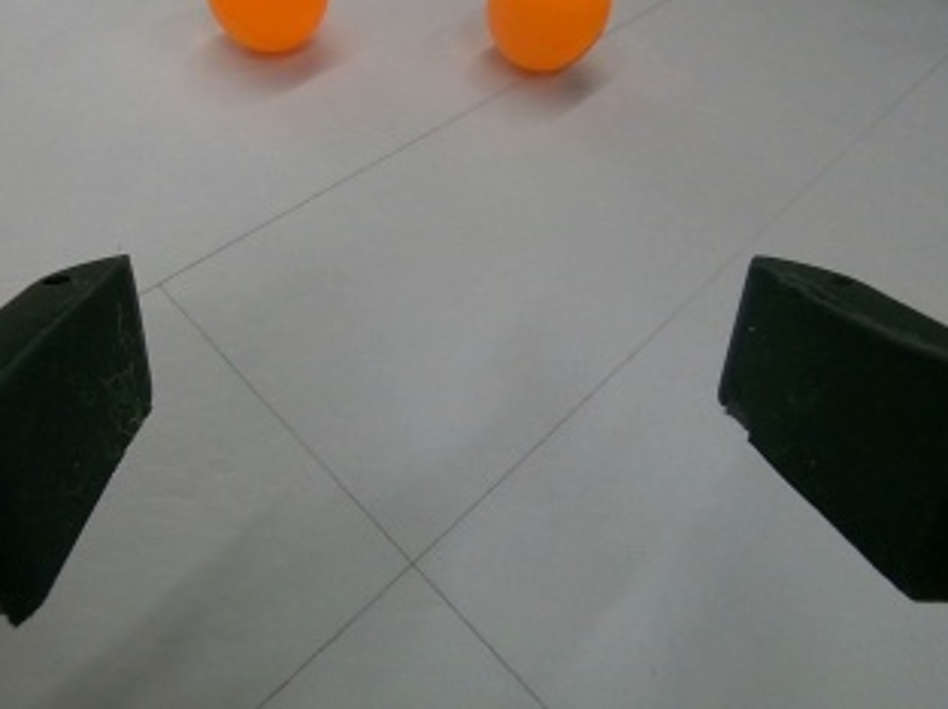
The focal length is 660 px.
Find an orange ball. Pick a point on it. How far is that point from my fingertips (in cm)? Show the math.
Where the fingertips would meet: at (422, 317), depth ≈ 10.8 cm
Orange ball: at (546, 16), depth ≈ 20.2 cm
Forward = object depth - fingertip depth = 20.2 - 10.8 = 9.4 cm
Right of the fingertips ≈ 4.3 cm
Down from the fingertips ≈ -9.7 cm
Distance = sqrt(forward^2 + right^2 + down^2) = sqrt(9.4^2 + 4.3^2 + (-9.7)^2) = 14.2 cm
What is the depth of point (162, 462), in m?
0.135
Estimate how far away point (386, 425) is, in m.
0.144
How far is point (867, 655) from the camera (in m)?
0.123
